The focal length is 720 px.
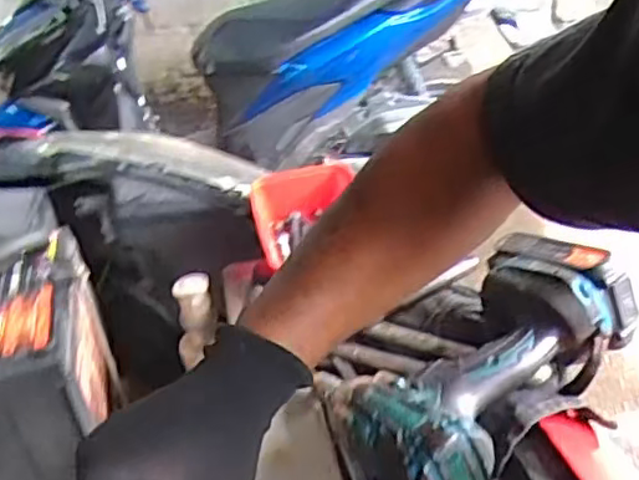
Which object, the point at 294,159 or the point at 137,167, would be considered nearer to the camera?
the point at 137,167

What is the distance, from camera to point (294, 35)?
2113mm

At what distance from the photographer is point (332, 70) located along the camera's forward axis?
2.021 meters

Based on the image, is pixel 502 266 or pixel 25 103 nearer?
pixel 502 266

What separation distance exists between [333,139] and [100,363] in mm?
1508

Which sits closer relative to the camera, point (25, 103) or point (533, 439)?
point (533, 439)

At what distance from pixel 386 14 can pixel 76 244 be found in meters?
1.402

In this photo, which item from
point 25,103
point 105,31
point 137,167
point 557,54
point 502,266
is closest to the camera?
point 557,54

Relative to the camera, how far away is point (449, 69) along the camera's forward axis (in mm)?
2344

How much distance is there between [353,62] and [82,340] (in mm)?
1476

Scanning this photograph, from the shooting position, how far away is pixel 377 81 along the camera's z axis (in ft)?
6.917

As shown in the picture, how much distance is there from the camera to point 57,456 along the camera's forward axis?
63.0cm

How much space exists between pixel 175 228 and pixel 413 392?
48.3cm

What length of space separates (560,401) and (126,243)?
22.60 inches

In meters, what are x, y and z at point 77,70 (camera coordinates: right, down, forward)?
(-0.657, -0.461, 1.910)

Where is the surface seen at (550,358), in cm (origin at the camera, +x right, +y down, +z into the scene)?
(16.6, 8.5, 52.8)

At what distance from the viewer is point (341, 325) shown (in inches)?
15.39

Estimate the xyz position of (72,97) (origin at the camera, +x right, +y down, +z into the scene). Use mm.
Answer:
(-703, -406, 2004)

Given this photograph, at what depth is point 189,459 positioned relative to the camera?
0.356m

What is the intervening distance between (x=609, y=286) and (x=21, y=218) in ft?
2.155

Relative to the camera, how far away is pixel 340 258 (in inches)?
15.37

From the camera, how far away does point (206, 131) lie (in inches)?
103.31

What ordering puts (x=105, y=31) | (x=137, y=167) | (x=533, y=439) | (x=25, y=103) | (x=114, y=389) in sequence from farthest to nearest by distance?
(x=25, y=103) > (x=105, y=31) > (x=137, y=167) > (x=114, y=389) > (x=533, y=439)
